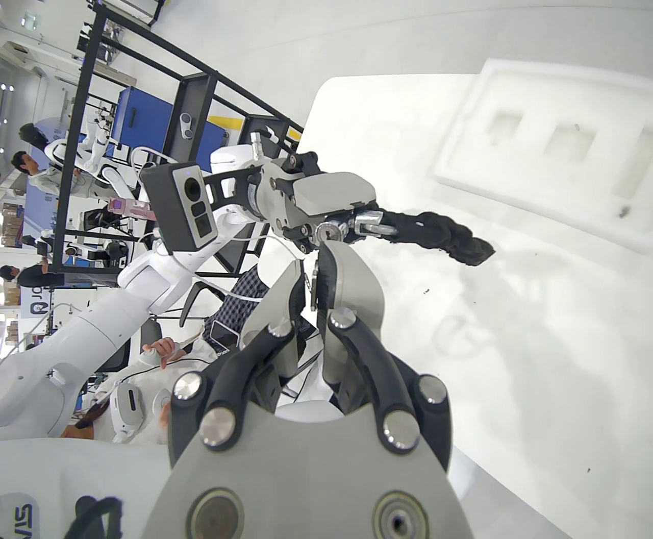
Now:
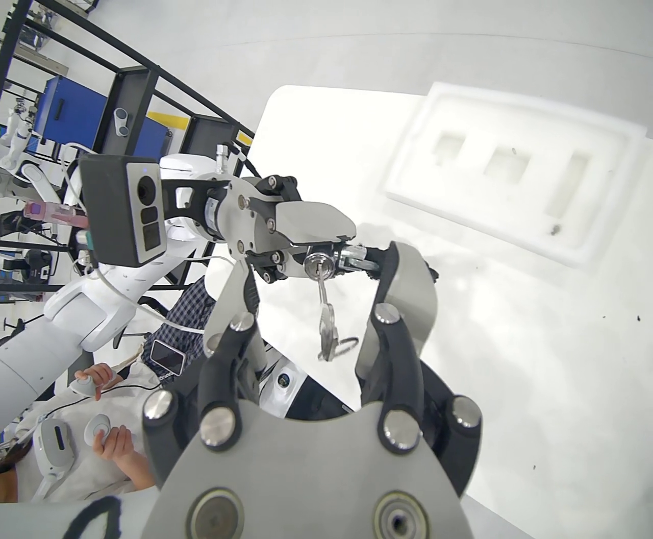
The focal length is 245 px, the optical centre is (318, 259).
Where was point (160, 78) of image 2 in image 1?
[218, 83]
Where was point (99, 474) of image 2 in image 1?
[162, 435]
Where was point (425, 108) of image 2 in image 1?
[478, 87]
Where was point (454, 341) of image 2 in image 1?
[507, 331]
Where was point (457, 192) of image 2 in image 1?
[514, 173]
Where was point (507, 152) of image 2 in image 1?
[570, 129]
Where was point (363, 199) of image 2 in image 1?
[411, 185]
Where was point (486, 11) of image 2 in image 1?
out of view
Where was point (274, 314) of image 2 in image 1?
hidden
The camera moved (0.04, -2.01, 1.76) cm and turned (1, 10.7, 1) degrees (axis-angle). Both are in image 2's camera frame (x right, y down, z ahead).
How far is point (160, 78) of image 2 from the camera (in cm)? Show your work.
Same point in image 1: (218, 83)
Lens distortion: too large to triangulate
Depth by eye ≈ 218.7 cm
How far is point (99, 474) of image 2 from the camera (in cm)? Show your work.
Same point in image 1: (162, 435)
Lens distortion: too large to triangulate
Depth by eye ≈ 55.0 cm
